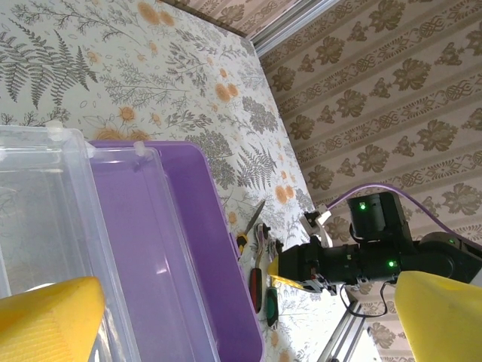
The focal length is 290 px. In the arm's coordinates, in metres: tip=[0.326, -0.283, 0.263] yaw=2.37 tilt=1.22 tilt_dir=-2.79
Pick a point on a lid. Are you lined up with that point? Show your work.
Lid: pixel (54, 240)
Where the gripper would land if lowered vertically: (15, 334)
Gap right in the image ≈ 0.002 m
Gap up in the image ≈ 0.078 m
Image right, in the arm's axes = (cos(yaw), sin(yaw)) = (cos(2.37), sin(2.37)) = (-0.717, 0.697)
Image up, in the arm's axes = (-sin(yaw), cos(yaw)) = (-0.697, -0.717)
Move = gap right × image right + gap up × image up = 0.002 × (-0.717, 0.697) + 0.078 × (-0.697, -0.717) = (-0.056, -0.055) m
Target = tip + move = (0.326, -0.283) + (-0.056, -0.055) = (0.270, -0.338) m
Length of the move = √((-0.056)² + (-0.055)²) = 0.078 m
Lined up (within 0.02 m)? 0.078 ≥ 0.02, so no
